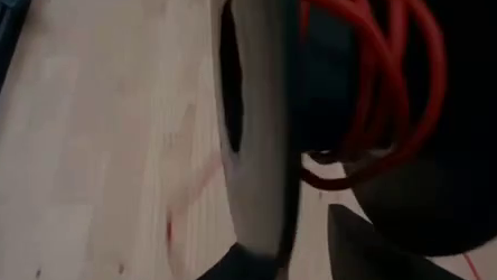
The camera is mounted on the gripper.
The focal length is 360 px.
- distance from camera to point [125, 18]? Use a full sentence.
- Point [125, 18] sits 43.0 centimeters from the camera.
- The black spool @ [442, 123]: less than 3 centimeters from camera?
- no
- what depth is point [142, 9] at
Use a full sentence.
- In this image, the depth of point [142, 9] is roughly 43.3 centimeters.
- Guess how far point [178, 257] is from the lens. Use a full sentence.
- Along the camera's viewing axis, point [178, 257] is 30.0 centimeters out.
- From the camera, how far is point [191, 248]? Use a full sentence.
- From the viewpoint of this photo, point [191, 248] is 30.2 centimeters away.
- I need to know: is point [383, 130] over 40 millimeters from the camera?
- yes
